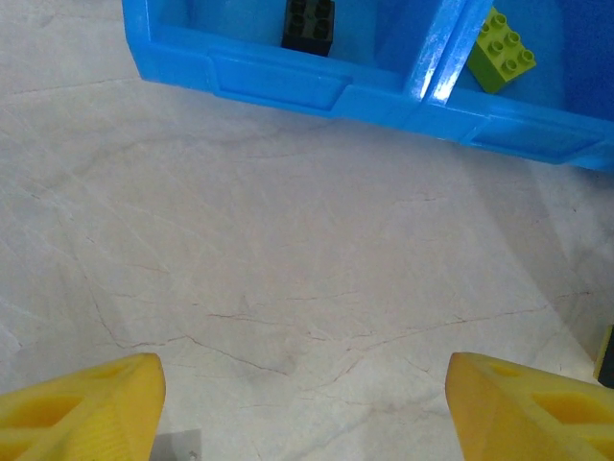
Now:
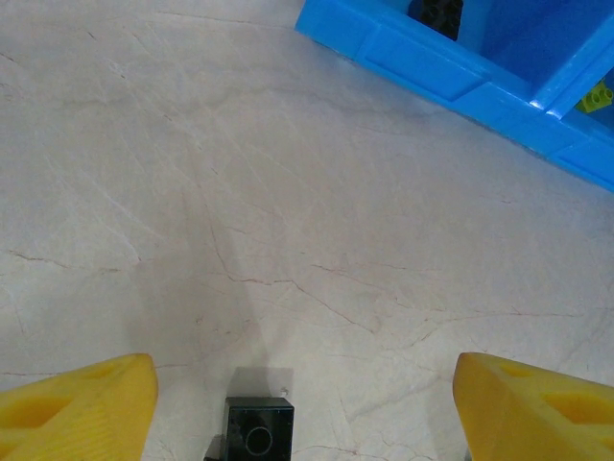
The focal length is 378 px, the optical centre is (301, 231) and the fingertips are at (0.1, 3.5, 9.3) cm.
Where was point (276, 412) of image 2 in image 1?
out of view
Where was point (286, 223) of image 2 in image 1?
[174, 277]
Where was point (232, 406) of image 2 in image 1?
out of view
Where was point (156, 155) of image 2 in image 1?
[27, 236]
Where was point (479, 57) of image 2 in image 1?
[335, 61]
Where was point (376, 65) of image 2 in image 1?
[236, 94]
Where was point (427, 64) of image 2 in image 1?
[282, 82]
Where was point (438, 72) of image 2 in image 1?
[298, 86]
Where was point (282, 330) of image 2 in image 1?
[182, 390]
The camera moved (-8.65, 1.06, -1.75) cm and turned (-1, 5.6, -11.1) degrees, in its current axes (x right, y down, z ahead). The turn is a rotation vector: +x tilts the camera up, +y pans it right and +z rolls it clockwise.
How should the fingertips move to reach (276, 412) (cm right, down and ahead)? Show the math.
Same point in image 1: out of view, so can't triangulate
Depth ≈ 18.2 cm
Right of the camera = (x − centre x) × depth ÷ focal length = (276 − 301) × 18.2 ÷ 378 = -1.2 cm
Down from the camera = (y − centre y) × depth ÷ focal length = (412 − 231) × 18.2 ÷ 378 = 8.7 cm
Offset = (right, down, depth) − fingertips = (-1.2, 8.7, 18.2) − (0.1, 3.5, 9.3) = (-1.3, 5.2, 8.9) cm
Between the fingers? no
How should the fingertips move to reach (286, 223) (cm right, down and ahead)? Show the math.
Same point in image 1: (174, 277)
Lens distortion: small
Without the rotation = (174, 277) rotated by (1, -5.6, 11.1) degrees = (126, 242)
Shift in x = 126 − 286 = -160 px
Pixels from centre = 126 − 301 = -175 px
Depth = (focal length × move right − pixels from centre × move ahead) ÷ shift = (378 × (-8.65) − (-175) × (-1.75)) ÷ (-160) = (-3269.7 − 306.25) ÷ (-160) = -3575.95 ÷ (-160) = 22.3 cm
Right of the camera = (x − centre x) × depth ÷ focal length = (286 − 301) × 22.3 ÷ 378 = -0.9 cm
Down from the camera = (y − centre y) × depth ÷ focal length = (223 − 231) × 22.3 ÷ 378 = -0.5 cm
Offset = (right, down, depth) − fingertips = (-0.9, -0.5, 22.3) − (0.1, 3.5, 9.3) = (-1.0, -4.0, 13.0) cm
Between the fingers? no
